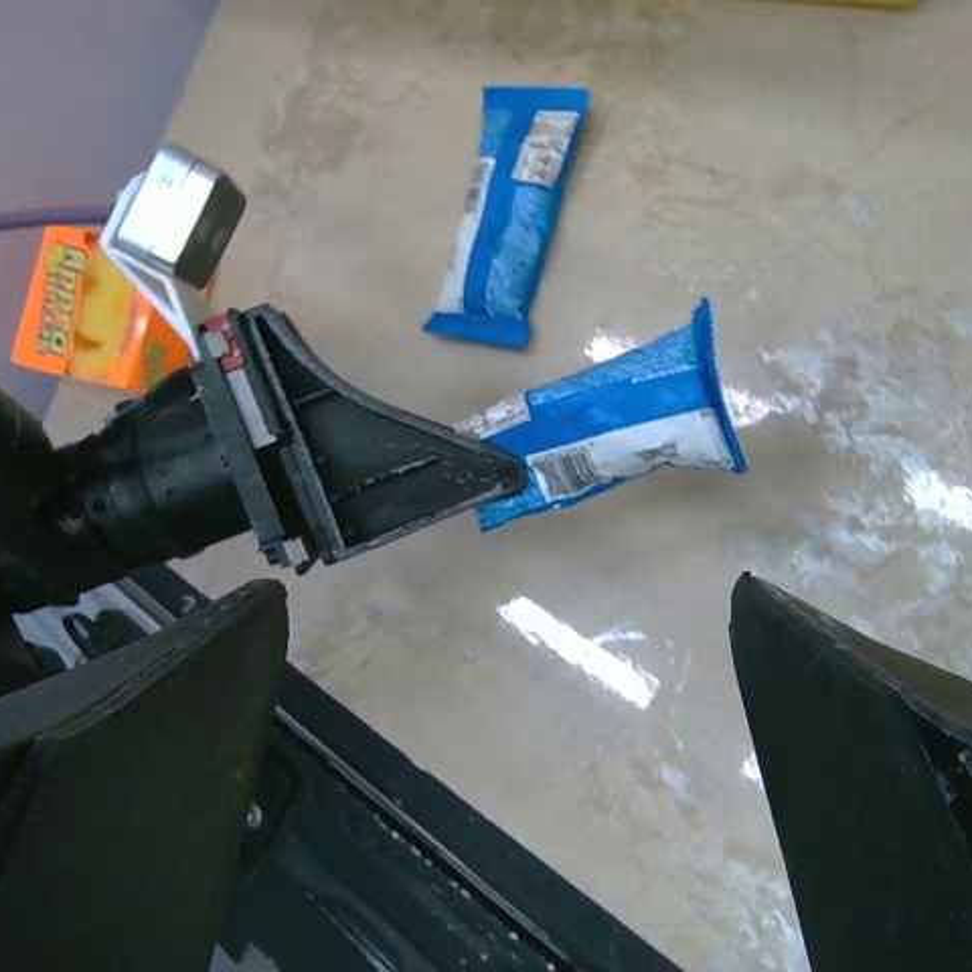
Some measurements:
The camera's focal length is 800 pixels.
whats the distance to the small blue packet @ x=529, y=122 from the gripper fingers
Give it in inches. Answer: 13.7 inches
